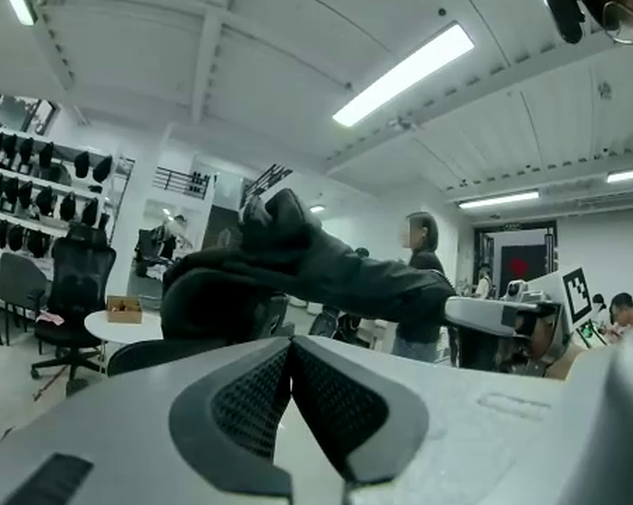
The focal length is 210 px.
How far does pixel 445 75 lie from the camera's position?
1351 mm

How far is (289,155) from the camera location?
9.743 feet

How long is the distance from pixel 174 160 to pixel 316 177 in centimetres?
682.7

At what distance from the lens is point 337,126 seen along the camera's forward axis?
2.39m

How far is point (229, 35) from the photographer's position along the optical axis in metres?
1.14

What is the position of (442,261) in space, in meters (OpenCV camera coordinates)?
(2.308, 0.204, 3.654)

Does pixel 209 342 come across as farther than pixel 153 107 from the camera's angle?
No

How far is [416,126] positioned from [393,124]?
309 mm

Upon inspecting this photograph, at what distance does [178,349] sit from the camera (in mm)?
315

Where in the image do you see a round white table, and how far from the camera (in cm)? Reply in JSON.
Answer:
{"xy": [122, 331], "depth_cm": 81.6}

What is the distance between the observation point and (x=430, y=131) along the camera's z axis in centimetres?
216.1

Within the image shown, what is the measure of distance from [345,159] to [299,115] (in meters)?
0.93

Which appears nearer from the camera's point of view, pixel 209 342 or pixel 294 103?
pixel 209 342

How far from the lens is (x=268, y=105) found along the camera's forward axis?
2.09 m

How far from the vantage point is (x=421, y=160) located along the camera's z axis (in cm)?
283.9

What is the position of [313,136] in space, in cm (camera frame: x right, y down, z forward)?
(-1.4, -159.1, 265.1)

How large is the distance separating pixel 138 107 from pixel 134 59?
681 mm

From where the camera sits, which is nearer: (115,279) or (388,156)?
(115,279)
